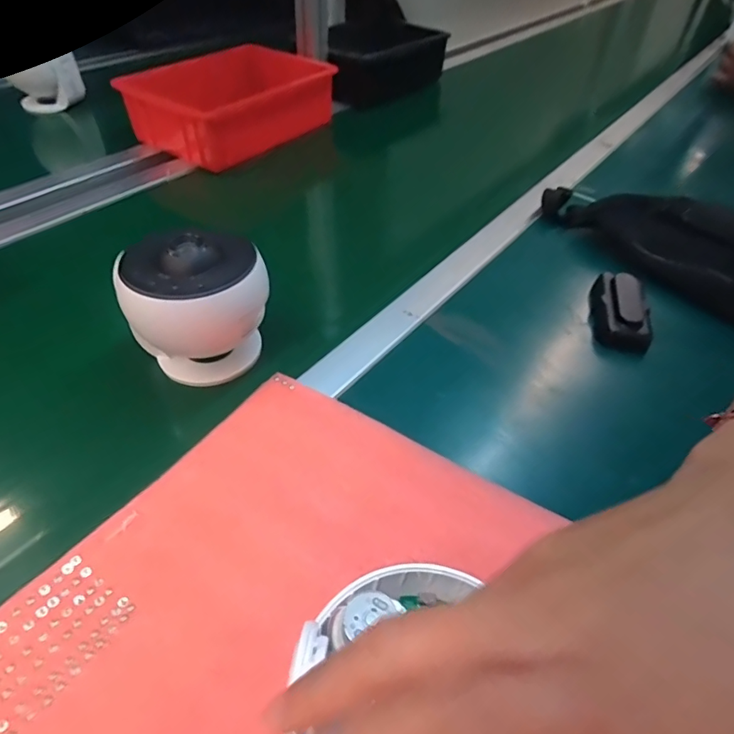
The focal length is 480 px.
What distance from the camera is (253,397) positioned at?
1.331 feet

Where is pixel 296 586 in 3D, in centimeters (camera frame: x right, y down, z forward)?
(-4.4, 13.8, 30.4)

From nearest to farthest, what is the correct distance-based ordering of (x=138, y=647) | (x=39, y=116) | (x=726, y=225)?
(x=138, y=647), (x=726, y=225), (x=39, y=116)

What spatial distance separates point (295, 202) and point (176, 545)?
2.773 ft

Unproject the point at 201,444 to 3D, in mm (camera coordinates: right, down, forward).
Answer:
(-126, 59, 367)

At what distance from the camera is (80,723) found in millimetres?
253

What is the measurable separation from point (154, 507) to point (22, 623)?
0.298ft

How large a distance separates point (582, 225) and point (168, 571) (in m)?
0.60

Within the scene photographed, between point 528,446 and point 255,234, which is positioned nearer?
point 528,446

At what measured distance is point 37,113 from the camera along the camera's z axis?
2.819ft

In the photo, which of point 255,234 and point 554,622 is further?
point 255,234

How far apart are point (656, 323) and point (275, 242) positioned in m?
0.76

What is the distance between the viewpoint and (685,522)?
12.2cm

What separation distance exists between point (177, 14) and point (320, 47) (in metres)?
1.70

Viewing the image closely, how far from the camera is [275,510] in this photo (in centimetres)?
33.1

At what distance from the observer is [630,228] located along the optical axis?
0.59 metres

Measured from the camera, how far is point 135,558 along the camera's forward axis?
307 millimetres

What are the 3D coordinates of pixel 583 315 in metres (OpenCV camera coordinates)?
(0.233, -0.055, 0.520)

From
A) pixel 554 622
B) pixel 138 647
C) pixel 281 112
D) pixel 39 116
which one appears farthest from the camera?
pixel 39 116

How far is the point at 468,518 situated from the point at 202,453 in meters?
0.20

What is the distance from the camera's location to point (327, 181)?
104.3 centimetres

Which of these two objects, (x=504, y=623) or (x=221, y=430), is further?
(x=221, y=430)

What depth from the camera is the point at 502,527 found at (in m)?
0.33
